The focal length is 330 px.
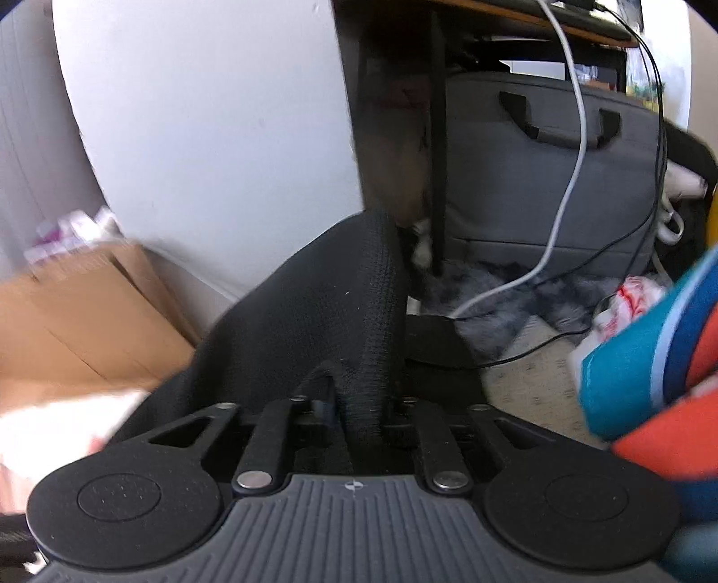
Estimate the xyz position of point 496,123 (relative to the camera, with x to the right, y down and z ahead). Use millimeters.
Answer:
(191, -245, 379)

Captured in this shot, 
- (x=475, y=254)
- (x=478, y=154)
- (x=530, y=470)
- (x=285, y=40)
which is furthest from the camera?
(x=475, y=254)

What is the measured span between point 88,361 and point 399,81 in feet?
2.274

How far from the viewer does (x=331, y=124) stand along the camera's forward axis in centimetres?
23.3

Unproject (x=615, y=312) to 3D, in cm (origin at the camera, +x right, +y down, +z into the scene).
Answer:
(24.8, 0.8, 24.9)

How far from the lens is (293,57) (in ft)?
0.640

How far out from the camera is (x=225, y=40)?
0.179m

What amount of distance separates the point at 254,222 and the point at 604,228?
477 millimetres

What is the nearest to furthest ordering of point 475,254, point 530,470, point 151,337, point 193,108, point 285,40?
point 530,470 < point 285,40 < point 193,108 < point 151,337 < point 475,254

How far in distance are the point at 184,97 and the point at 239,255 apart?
0.515 ft

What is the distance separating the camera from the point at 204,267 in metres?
0.306

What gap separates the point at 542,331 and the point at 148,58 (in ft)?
1.627

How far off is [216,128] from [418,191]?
1.232 ft

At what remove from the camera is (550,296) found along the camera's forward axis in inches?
16.96

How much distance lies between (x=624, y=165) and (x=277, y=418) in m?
0.530

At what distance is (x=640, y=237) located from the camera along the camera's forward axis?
380 mm

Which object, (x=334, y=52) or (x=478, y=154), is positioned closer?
(x=334, y=52)

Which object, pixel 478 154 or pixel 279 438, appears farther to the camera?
pixel 478 154

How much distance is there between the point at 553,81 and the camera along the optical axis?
326 millimetres

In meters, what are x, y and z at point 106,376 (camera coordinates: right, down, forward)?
(-0.373, 0.108, 0.393)

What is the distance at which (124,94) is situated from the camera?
0.622ft

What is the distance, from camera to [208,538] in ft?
0.128

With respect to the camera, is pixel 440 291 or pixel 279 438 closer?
pixel 279 438
